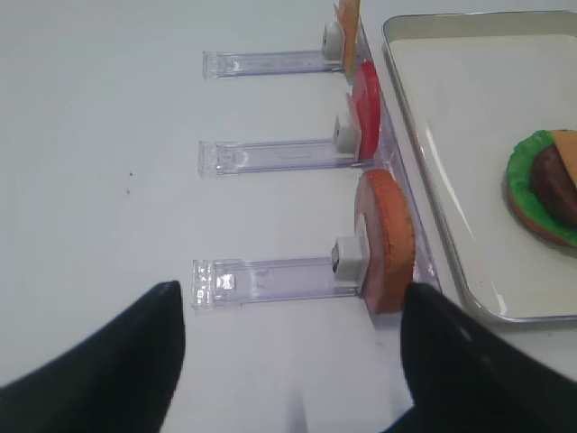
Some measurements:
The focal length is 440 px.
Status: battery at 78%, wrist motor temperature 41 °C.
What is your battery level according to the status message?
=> 78%
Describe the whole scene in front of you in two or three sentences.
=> A white surface holds a row of clear racks with small white blocks, and thin food-like pieces in brown, red and orange tones stand on edge in them. To the right is a pale tray with a grey rim, holding a stack with green, brown and dark brown layers. Two blurry dark gripper fingers show at the bottom of the view.
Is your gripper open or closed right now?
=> The gripper is open, with a gap between its two dark fingers.
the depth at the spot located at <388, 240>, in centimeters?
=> 25.4 cm.
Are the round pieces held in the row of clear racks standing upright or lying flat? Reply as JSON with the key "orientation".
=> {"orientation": "upright"}
